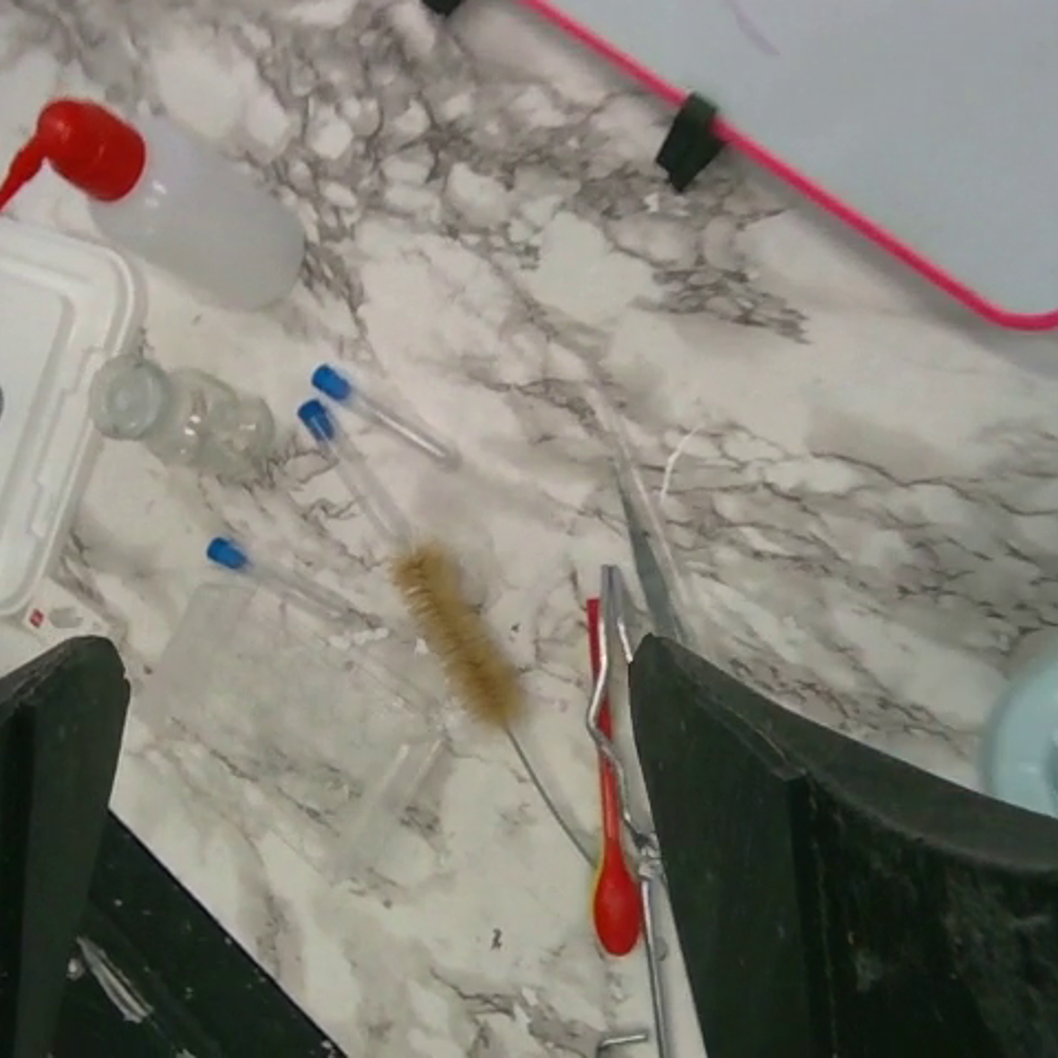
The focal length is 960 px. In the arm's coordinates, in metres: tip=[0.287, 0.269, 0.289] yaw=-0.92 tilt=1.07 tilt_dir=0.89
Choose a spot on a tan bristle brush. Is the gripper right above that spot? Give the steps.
Tan bristle brush: pixel (424, 571)
Going straight down, the gripper lands at: (662, 669)
Offset right in the picture ~ -0.100 m
Offset up in the picture ~ 0.044 m
Picture right, in the arm's axes = (cos(yaw), sin(yaw)) = (cos(-0.92), sin(-0.92)) = (0.606, -0.796)
Picture up, in the arm's axes = (-sin(yaw), cos(yaw)) = (0.796, 0.606)
Move = offset right * picture right + offset up * picture up = -0.100 * (0.606, -0.796) + 0.044 * (0.796, 0.606) = (-0.026, 0.106) m
Target = tip + move = (0.287, 0.269) + (-0.026, 0.106) = (0.261, 0.375) m
Length of the move = sqrt((-0.026)**2 + 0.106**2) = 0.109 m
Lined up (within 0.02 m)? 0.109 >= 0.02, so no
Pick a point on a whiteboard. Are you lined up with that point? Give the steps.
Whiteboard: pixel (1008, 131)
Going straight down, the gripper lands at: (662, 669)
Offset right in the picture ~ 0.129 m
Offset up in the picture ~ 0.167 m
Picture right, in the arm's axes = (cos(yaw), sin(yaw)) = (cos(-0.92), sin(-0.92)) = (0.606, -0.796)
Picture up, in the arm's axes = (-sin(yaw), cos(yaw)) = (0.796, 0.606)
Move = offset right * picture right + offset up * picture up = 0.129 * (0.606, -0.796) + 0.167 * (0.796, 0.606) = (0.211, -0.001) m
Target = tip + move = (0.287, 0.269) + (0.211, -0.001) = (0.498, 0.268) m
Length of the move = sqrt(0.211**2 + (-0.001)**2) = 0.211 m
Lined up (within 0.02 m)? 0.211 >= 0.02, so no
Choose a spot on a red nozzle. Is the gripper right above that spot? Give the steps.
Red nozzle: pixel (87, 142)
Going straight down, the gripper lands at: (662, 669)
Offset right in the picture ~ -0.186 m
Offset up in the picture ~ 0.203 m
Picture right, in the arm's axes = (cos(yaw), sin(yaw)) = (cos(-0.92), sin(-0.92)) = (0.606, -0.796)
Picture up, in the arm's axes = (-sin(yaw), cos(yaw)) = (0.796, 0.606)
Move = offset right * picture right + offset up * picture up = -0.186 * (0.606, -0.796) + 0.203 * (0.796, 0.606) = (0.049, 0.271) m
Target = tip + move = (0.287, 0.269) + (0.049, 0.271) = (0.336, 0.540) m
Length of the move = sqrt(0.049**2 + 0.271**2) = 0.275 m
Lined up (within 0.02 m)? 0.275 >= 0.02, so no
